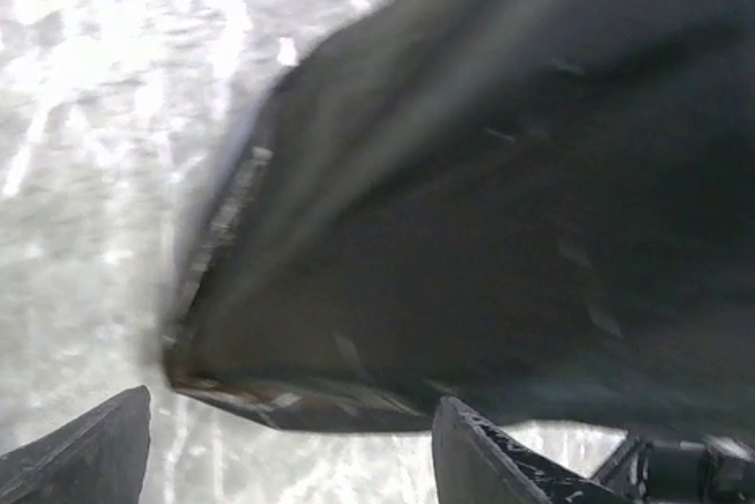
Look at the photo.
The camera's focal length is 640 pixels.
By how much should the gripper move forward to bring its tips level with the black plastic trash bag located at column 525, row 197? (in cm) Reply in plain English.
The remaining forward travel before the fingers are even with the black plastic trash bag located at column 525, row 197 is 7.0 centimeters.

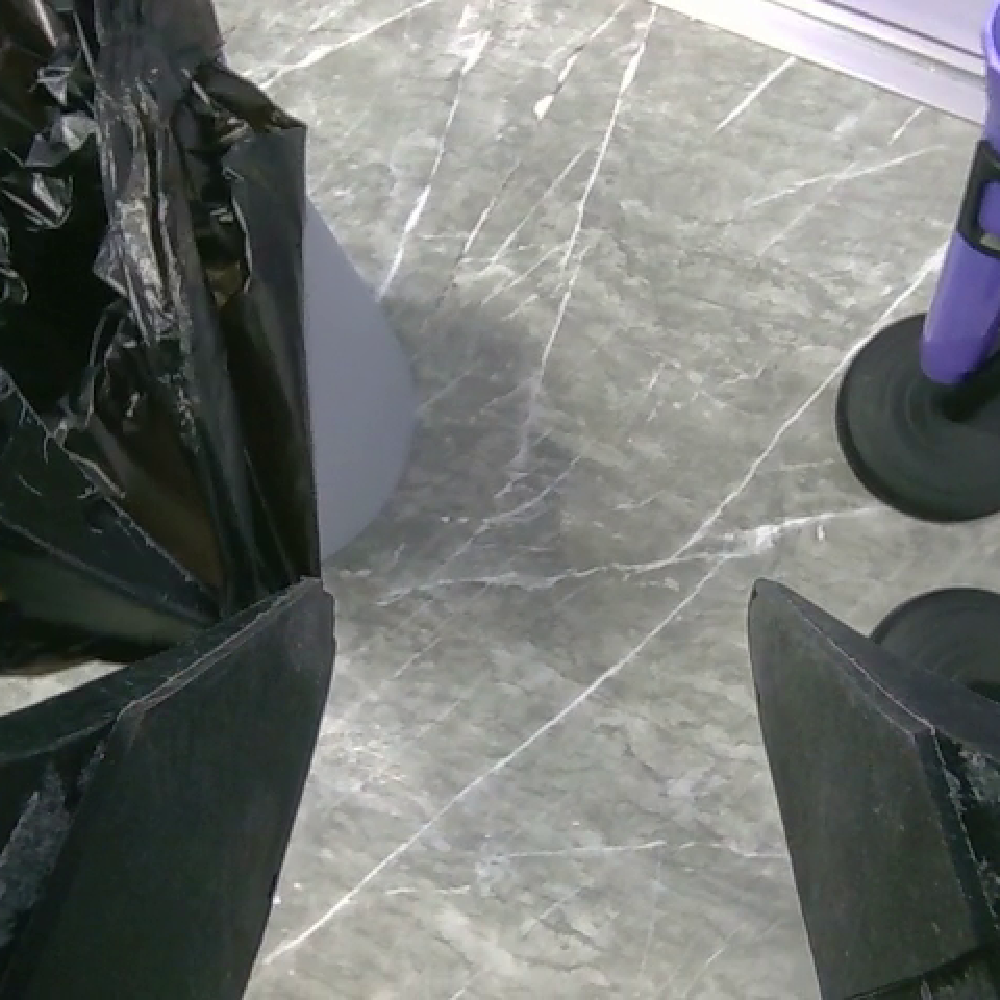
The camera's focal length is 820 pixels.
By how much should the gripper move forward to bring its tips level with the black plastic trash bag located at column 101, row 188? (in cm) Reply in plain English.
The remaining forward travel before the fingers are even with the black plastic trash bag located at column 101, row 188 is 10.2 centimeters.

